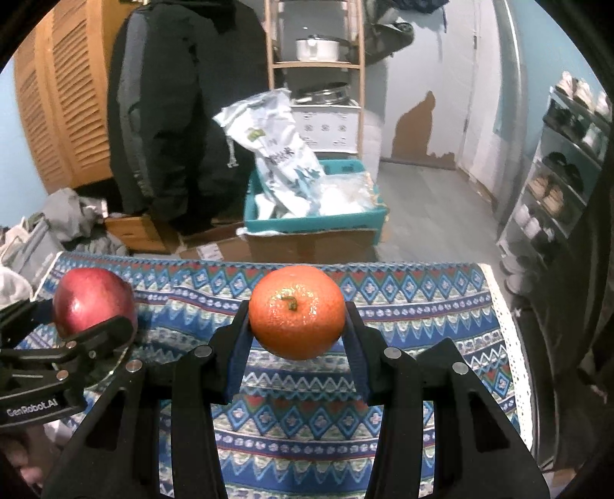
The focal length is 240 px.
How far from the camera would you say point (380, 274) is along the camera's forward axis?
1.237ft

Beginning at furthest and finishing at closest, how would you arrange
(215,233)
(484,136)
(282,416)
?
(484,136) → (215,233) → (282,416)

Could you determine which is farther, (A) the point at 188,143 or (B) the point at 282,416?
(A) the point at 188,143

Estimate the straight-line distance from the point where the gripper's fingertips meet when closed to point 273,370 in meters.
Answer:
0.22

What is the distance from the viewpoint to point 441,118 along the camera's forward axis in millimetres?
1248

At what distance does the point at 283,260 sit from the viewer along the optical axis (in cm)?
63.7

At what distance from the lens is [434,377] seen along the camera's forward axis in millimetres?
61

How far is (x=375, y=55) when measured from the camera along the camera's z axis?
22.69 inches

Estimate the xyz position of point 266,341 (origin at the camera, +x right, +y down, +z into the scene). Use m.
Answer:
(-0.013, 0.039, 0.093)

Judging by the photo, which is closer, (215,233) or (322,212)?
(322,212)

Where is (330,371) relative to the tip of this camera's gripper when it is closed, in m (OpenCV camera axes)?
(0.046, 0.134, 0.165)

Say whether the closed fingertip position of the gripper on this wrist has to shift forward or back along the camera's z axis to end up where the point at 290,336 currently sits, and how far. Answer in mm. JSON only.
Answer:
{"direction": "back", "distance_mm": 41}

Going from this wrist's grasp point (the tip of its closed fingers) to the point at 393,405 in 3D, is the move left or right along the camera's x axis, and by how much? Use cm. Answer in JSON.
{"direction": "right", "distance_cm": 2.5}

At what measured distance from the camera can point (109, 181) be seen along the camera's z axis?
849 mm

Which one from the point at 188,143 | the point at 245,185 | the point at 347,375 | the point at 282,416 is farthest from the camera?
the point at 245,185

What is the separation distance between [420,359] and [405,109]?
1.56 m

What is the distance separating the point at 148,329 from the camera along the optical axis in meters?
0.33

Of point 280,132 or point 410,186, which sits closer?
point 280,132

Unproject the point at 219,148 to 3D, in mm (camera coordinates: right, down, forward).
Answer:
(-216, -278, 594)

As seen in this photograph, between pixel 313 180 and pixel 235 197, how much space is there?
0.25 m

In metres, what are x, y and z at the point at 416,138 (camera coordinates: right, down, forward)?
(0.843, -0.777, 1.392)

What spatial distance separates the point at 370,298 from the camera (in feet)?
1.18

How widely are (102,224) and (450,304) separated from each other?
4.236 feet

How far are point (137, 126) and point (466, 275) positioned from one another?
83.7 cm

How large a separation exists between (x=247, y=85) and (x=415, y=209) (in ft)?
3.32

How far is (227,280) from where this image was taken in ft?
1.27

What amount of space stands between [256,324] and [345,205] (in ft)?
1.71
